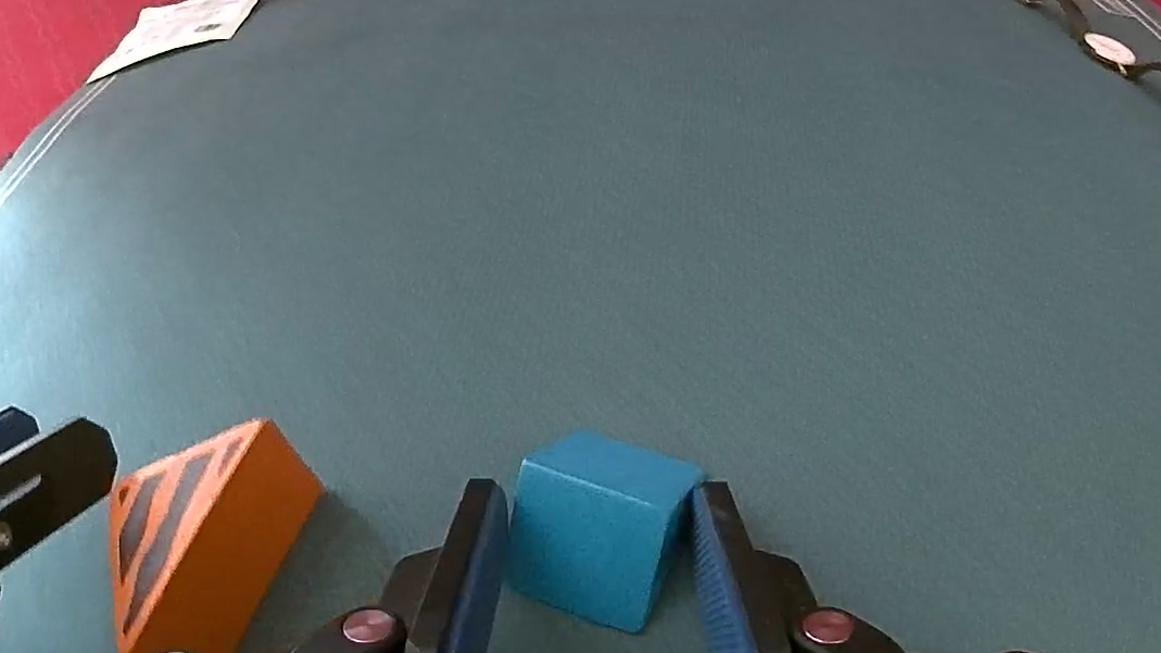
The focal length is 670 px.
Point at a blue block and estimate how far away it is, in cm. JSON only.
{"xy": [600, 506], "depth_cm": 11.6}
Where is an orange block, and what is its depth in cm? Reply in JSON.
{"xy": [201, 526], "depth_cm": 10.9}
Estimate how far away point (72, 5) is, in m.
0.455
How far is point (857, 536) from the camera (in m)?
0.125
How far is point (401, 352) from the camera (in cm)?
17.0
